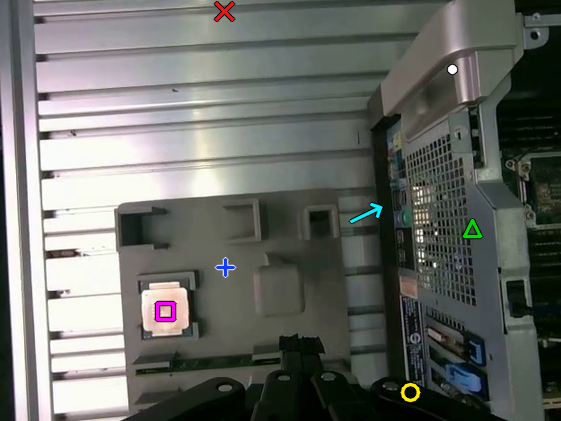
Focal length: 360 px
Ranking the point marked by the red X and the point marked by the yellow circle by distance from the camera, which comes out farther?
The point marked by the red X.
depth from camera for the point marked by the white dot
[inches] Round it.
8 inches.
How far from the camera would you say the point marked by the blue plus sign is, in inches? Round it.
14 inches.
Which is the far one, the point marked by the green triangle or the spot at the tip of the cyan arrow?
The spot at the tip of the cyan arrow.
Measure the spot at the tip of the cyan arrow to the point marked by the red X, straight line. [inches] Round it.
10 inches.
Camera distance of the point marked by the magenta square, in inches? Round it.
13 inches.
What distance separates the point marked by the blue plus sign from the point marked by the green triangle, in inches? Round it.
9 inches.
